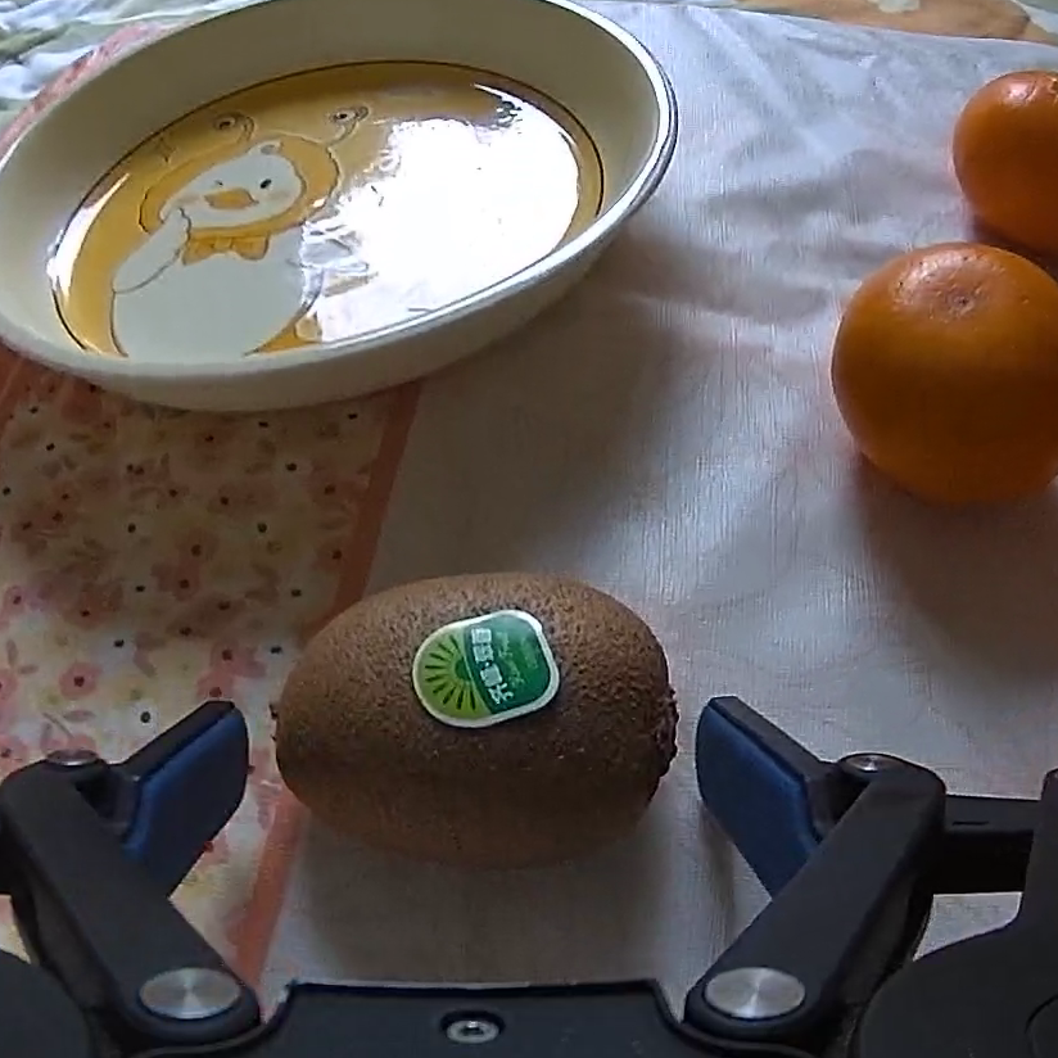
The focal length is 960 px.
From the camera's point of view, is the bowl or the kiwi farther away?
The bowl
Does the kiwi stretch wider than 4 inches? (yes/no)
No
